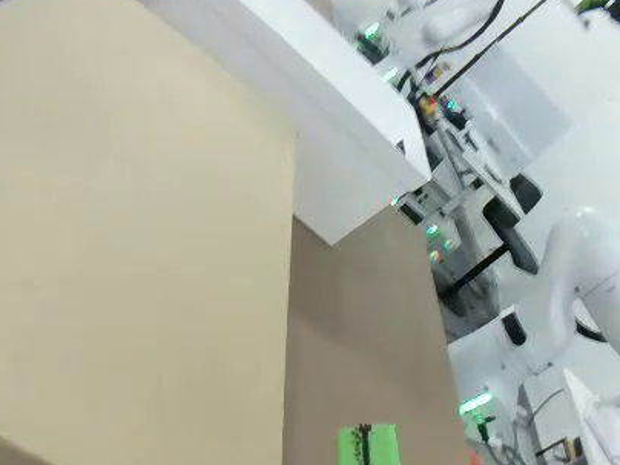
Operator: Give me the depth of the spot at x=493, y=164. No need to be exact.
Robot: 248 cm
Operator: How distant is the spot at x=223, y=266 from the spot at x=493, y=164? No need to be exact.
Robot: 242 cm
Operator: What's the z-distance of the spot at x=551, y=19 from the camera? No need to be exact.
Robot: 352 cm
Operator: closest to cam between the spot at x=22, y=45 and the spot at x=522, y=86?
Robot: the spot at x=22, y=45
